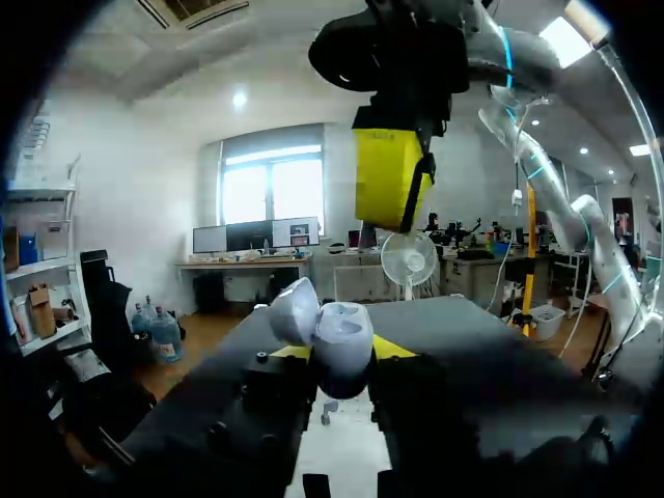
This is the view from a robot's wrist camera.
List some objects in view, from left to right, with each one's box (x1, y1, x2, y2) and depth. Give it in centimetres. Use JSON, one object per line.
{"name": "blue water jug", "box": [150, 306, 182, 362], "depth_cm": 129.5}
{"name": "computer monitor", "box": [193, 226, 226, 253], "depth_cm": 252.7}
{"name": "computer monitor", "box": [226, 221, 273, 251], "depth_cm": 253.1}
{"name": "computer monitor", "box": [272, 217, 320, 248], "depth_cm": 252.8}
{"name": "computer monitor", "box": [348, 230, 360, 248], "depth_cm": 260.6}
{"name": "white electric fan", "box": [381, 232, 437, 300], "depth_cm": 109.5}

